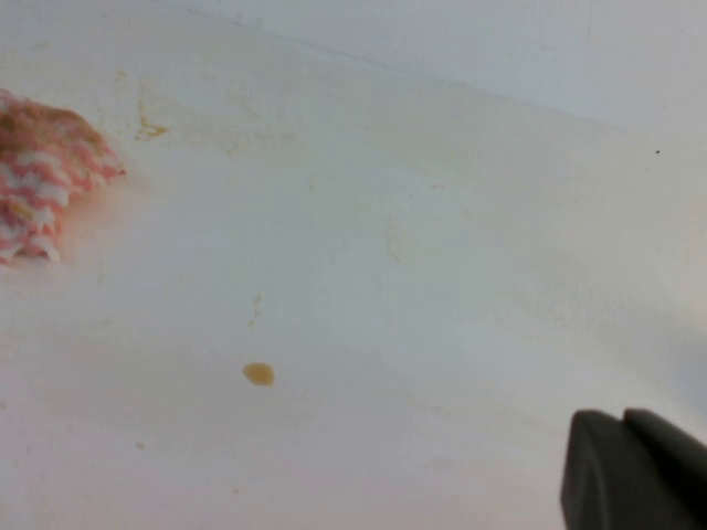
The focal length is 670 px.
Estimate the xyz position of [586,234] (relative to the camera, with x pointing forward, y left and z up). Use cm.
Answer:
(42.9, -15.4, 2.4)

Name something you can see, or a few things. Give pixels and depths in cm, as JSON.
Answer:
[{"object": "table", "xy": [442, 277], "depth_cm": 36.8}, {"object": "cloth", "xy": [44, 178], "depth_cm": 32.2}]

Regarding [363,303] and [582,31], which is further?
[582,31]

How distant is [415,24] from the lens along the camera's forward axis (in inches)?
21.66

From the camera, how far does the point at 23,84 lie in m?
0.428

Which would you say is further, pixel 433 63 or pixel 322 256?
pixel 433 63

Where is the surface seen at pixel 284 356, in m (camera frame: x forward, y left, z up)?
(0.303, 0.027, -0.038)

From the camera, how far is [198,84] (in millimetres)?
475

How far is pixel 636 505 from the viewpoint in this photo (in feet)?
0.275

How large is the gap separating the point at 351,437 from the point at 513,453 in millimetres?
72

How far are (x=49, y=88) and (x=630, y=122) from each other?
0.446 metres

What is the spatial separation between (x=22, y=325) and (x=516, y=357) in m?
0.229

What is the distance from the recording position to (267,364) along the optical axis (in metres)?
0.297

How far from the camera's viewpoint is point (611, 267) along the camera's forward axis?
1.340ft

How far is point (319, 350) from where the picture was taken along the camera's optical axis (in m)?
0.309

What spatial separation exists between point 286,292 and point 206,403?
78mm

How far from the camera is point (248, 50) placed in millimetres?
529
